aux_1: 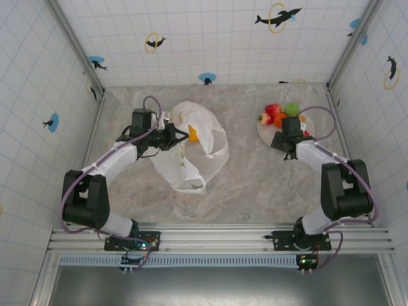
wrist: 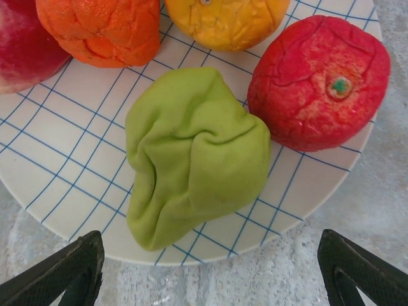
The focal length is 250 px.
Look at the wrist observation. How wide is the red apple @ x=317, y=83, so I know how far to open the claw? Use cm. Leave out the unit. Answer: 5.1
